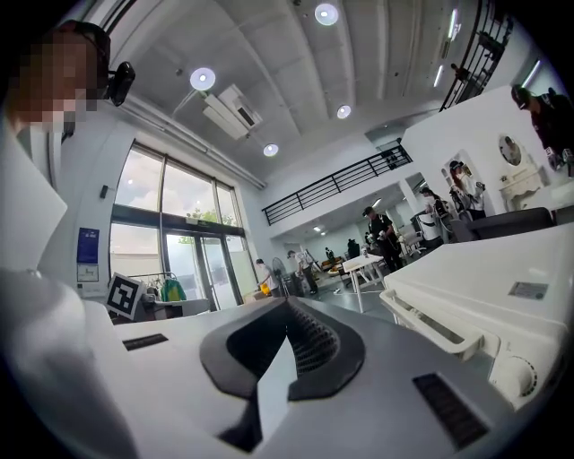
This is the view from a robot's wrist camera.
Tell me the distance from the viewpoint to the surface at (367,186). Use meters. 3.78m.
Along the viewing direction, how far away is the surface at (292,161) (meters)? 4.83m.
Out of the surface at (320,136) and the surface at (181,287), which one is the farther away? The surface at (320,136).
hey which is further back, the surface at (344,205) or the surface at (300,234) The surface at (300,234).
